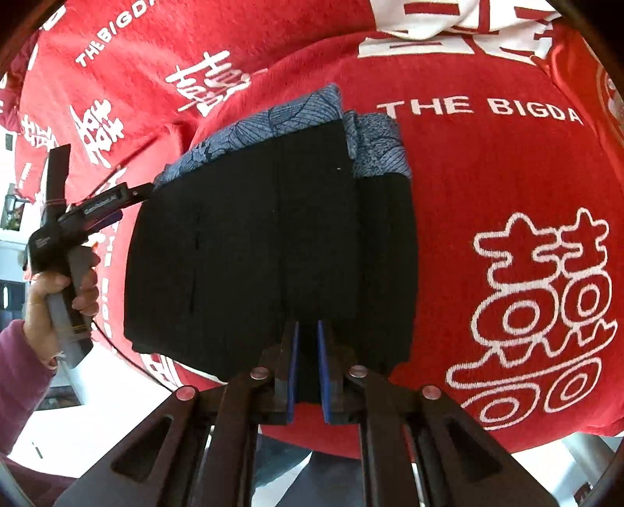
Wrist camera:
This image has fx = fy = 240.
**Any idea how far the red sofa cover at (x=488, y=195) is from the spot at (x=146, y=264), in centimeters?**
29.7cm.

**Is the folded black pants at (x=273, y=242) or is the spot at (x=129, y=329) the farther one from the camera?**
The spot at (x=129, y=329).

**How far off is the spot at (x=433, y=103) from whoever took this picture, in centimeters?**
16.7cm.

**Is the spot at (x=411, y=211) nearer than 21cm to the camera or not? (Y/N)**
Y.

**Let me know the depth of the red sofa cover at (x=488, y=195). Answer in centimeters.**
13.7cm.

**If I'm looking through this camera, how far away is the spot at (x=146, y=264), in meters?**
0.190m.

